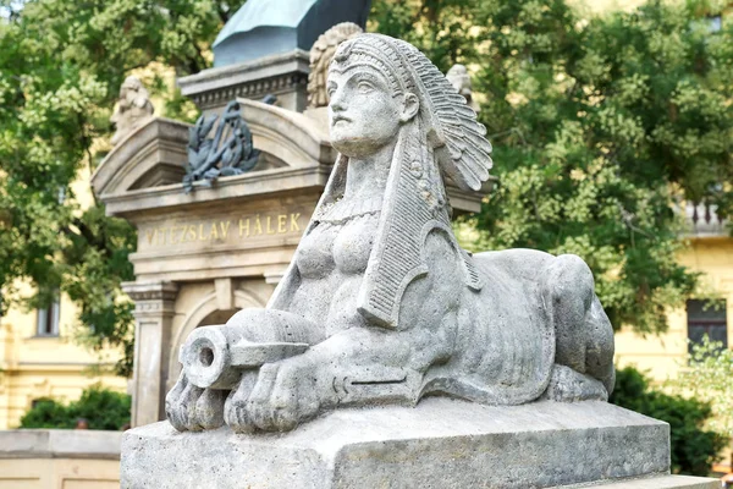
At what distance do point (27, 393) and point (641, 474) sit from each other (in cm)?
2524

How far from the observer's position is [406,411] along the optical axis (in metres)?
4.16

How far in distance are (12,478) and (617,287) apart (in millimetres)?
6544

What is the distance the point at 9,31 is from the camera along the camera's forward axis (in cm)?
1390

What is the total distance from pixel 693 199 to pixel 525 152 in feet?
9.35

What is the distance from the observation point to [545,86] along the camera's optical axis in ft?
45.9

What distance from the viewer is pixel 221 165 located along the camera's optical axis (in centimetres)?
991

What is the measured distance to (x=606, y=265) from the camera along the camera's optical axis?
486 inches

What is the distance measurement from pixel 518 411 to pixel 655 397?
11.8m

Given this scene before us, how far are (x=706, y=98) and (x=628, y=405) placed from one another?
4041 mm

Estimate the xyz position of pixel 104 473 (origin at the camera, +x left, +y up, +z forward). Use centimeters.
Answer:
(231, -202, 997)

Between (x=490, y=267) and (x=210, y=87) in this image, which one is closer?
(x=490, y=267)

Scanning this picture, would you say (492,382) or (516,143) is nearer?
(492,382)

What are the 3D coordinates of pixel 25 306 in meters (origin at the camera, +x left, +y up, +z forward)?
(4.55, -0.82, 15.09)

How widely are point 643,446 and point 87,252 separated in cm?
1029

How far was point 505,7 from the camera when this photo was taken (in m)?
14.3

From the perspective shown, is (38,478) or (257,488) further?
(38,478)

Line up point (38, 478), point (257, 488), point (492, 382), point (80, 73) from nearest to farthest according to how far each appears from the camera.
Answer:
point (257, 488), point (492, 382), point (38, 478), point (80, 73)

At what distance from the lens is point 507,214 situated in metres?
13.0

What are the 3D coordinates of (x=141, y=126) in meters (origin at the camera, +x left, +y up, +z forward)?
(2.12, 1.11, 10.64)

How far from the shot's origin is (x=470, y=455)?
13.5 feet

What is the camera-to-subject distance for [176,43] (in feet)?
45.3

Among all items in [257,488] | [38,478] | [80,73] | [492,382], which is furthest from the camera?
[80,73]
